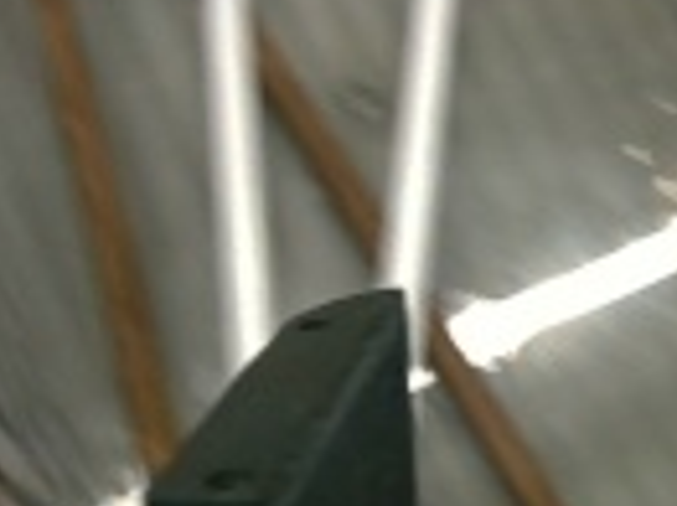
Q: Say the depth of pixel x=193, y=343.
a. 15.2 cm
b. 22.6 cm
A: b.
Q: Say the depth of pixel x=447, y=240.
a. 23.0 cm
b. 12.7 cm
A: a.
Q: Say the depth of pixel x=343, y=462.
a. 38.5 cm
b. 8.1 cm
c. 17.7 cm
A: b.
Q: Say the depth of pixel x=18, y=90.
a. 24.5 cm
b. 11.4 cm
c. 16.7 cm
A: a.
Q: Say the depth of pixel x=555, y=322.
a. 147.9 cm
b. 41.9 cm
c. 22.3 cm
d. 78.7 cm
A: c.
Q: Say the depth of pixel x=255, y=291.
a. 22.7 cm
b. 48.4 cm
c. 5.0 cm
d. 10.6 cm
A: a.
